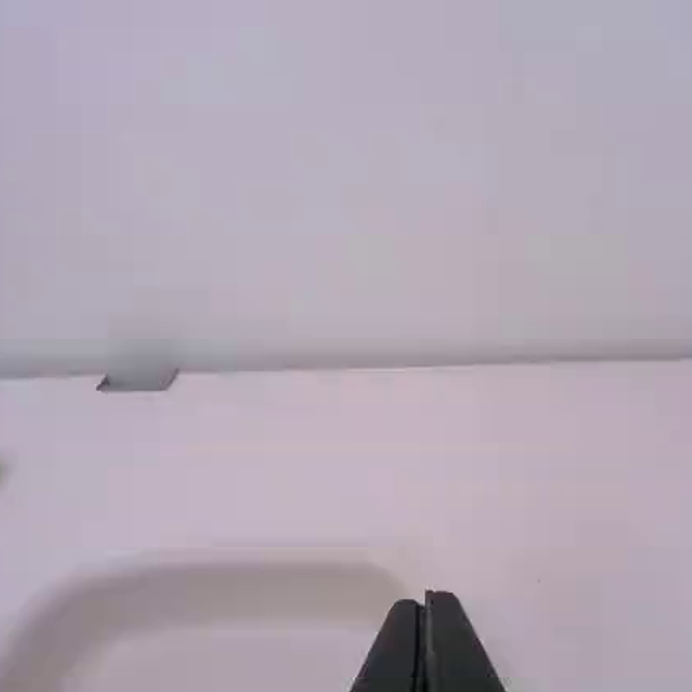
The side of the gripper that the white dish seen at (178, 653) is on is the left.
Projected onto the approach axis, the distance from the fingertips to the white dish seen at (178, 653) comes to 0.16 m.
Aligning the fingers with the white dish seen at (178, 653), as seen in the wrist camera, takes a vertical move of 0.18 m down.
